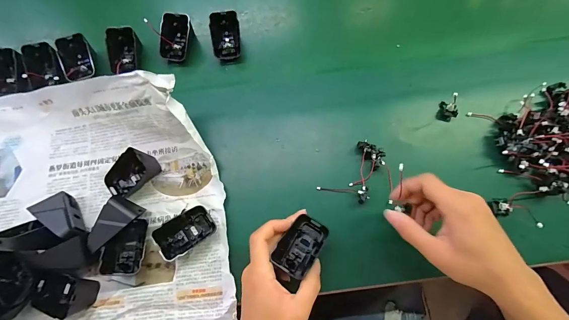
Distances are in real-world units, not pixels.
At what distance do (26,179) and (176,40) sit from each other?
0.968ft

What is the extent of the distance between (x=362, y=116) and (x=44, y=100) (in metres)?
0.46

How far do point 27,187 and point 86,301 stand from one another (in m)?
0.18

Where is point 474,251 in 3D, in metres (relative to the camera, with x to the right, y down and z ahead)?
(0.173, 0.084, 0.258)

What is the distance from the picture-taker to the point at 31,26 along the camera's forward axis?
74.1cm

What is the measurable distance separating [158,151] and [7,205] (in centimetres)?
21.9

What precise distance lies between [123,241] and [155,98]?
0.610 ft

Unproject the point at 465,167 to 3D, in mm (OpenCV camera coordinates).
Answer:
(248, 11, 389)

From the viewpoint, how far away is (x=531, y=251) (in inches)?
13.64

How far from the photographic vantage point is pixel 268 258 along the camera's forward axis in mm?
293

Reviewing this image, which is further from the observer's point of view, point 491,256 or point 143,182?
point 143,182

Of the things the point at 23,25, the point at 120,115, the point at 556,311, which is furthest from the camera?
the point at 23,25

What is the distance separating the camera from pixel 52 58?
42.0 centimetres

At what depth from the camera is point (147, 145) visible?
0.40 m

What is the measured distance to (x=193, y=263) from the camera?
0.36 m

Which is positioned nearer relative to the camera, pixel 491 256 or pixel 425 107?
pixel 491 256

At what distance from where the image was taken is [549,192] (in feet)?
1.15

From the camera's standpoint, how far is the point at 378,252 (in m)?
0.37

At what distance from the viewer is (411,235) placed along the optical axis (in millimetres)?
288

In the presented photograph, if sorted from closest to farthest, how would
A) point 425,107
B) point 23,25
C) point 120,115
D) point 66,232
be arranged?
point 66,232 < point 120,115 < point 425,107 < point 23,25

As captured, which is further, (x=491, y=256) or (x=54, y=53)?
(x=54, y=53)

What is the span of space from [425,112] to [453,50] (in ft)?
1.93

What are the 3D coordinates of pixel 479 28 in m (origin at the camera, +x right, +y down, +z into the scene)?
(0.545, -0.367, 0.793)
